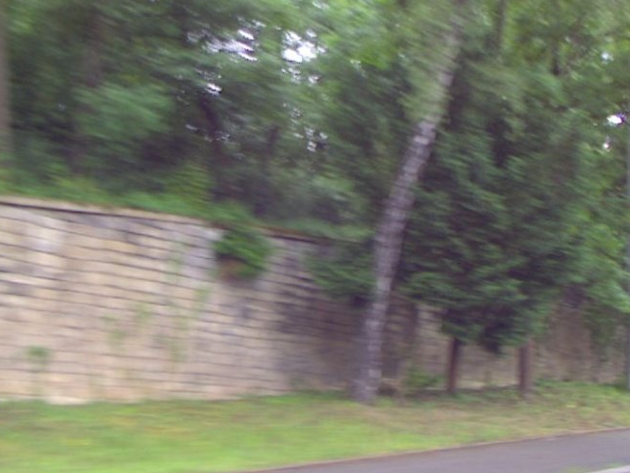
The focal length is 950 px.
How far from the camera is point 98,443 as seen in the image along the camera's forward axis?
36.9 ft

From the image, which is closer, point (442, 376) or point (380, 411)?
point (380, 411)

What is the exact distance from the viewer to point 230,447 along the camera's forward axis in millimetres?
11714

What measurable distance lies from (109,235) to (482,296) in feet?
22.1

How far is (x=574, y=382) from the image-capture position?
25934 millimetres

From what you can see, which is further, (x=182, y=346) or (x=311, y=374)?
(x=311, y=374)

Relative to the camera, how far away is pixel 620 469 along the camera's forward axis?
38.7 feet

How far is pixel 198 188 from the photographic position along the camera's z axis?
57.9 feet

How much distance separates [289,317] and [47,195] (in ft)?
19.1

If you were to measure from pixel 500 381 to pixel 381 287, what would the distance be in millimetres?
8278

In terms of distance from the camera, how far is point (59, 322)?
47.7 ft

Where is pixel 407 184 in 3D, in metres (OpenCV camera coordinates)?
(1.52, -0.83, 16.96)

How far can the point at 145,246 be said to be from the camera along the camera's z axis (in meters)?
16.0

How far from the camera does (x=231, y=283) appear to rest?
57.8 feet

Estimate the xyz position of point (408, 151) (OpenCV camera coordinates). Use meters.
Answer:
(1.52, -1.35, 16.89)

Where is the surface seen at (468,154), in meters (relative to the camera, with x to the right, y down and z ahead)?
(2.44, -1.24, 16.42)

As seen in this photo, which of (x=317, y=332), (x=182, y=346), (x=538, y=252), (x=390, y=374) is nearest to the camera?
(x=182, y=346)

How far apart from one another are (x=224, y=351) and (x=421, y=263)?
12.8 ft

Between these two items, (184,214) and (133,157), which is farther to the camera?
(133,157)

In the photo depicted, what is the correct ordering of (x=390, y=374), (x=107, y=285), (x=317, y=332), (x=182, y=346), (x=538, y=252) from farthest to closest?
(x=390, y=374)
(x=317, y=332)
(x=538, y=252)
(x=182, y=346)
(x=107, y=285)

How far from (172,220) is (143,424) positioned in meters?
4.40

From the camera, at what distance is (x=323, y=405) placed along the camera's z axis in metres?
16.7

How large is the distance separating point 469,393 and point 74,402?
29.9 ft
